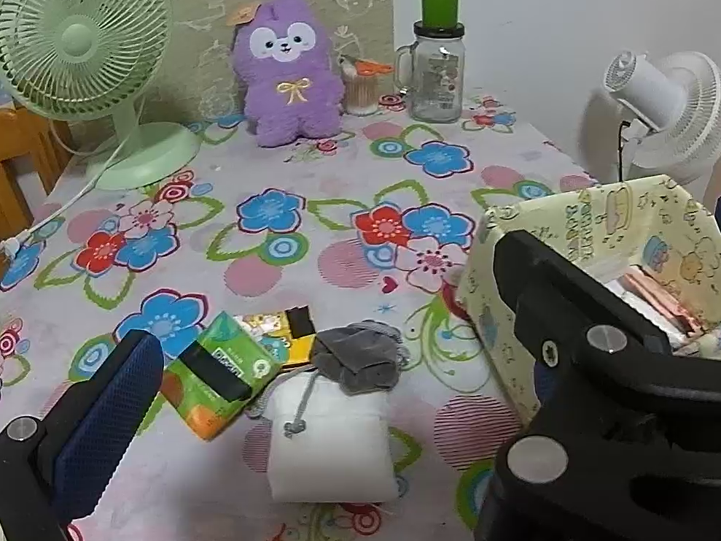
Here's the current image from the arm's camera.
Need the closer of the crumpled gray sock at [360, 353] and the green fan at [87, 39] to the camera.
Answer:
The crumpled gray sock is nearer the lens.
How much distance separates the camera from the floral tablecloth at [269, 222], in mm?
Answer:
Close to 461 millimetres.
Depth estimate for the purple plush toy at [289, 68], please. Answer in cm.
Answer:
The depth is 57.4 centimetres.
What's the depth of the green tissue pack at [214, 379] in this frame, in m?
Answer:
Maybe 0.260 metres.
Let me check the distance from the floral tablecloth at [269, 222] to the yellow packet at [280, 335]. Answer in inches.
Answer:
I'd say 6.9 inches.
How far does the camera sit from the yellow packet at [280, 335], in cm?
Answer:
Its depth is about 30.6 centimetres.
